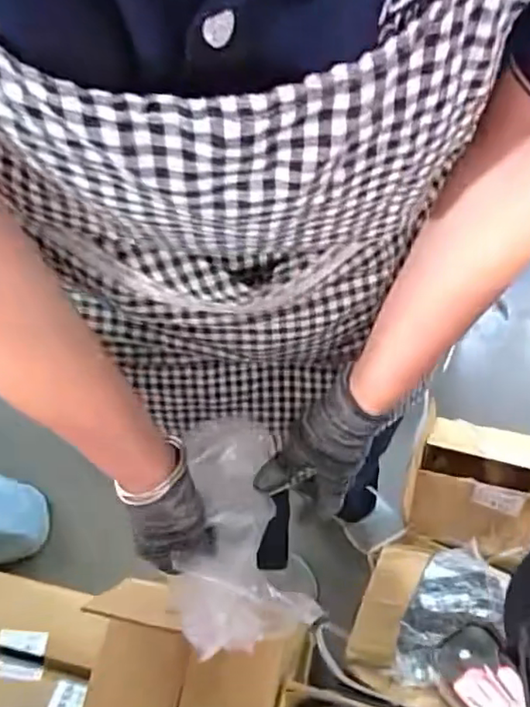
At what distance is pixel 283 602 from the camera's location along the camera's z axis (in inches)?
19.84

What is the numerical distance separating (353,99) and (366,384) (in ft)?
0.79

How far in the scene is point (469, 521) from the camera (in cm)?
92.6

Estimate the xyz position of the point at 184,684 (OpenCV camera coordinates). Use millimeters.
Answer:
(-110, 446, 756)

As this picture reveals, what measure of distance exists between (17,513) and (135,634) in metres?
0.46

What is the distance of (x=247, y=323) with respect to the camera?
457 millimetres

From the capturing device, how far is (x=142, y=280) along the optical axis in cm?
41.7

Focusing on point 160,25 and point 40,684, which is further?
point 40,684

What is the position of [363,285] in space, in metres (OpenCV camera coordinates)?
(0.075, -0.044, 0.458)

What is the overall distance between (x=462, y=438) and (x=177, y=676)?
59.5 cm

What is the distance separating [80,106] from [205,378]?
35.9 cm

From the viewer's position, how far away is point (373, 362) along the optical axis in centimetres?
44.1

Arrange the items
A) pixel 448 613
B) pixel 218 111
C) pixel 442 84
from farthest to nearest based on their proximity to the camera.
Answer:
pixel 448 613, pixel 442 84, pixel 218 111

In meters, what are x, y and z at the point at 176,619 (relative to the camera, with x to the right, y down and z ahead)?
(-0.121, 0.366, 0.792)

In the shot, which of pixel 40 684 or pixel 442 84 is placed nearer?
pixel 442 84

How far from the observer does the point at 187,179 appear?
0.827 ft

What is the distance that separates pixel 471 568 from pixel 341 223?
0.75 metres

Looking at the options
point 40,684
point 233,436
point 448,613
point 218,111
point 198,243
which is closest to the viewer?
point 218,111

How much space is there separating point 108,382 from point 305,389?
19.7cm

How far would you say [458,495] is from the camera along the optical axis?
947mm

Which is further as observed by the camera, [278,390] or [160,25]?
[278,390]

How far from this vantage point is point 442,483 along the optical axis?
97.3cm

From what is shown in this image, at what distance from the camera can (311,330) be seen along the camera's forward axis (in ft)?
1.56
